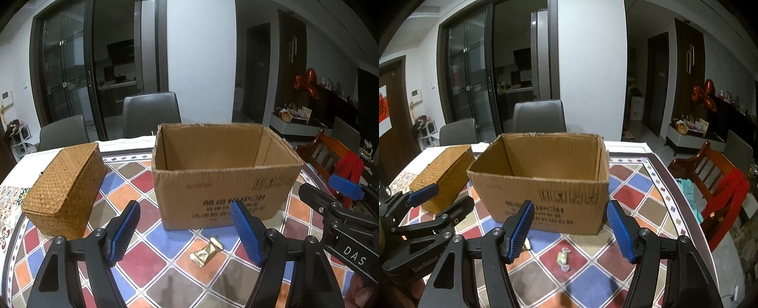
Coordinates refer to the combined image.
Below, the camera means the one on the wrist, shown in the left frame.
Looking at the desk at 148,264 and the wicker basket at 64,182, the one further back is the wicker basket.
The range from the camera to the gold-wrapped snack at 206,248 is 22.1 cm.
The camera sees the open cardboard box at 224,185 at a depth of 19.2 cm.
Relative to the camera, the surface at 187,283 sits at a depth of 17.3 cm.
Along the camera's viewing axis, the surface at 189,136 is 31.0 cm out.
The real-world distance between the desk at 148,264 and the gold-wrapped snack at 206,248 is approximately 10.5 cm.
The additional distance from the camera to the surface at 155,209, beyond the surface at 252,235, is 23.0 cm.
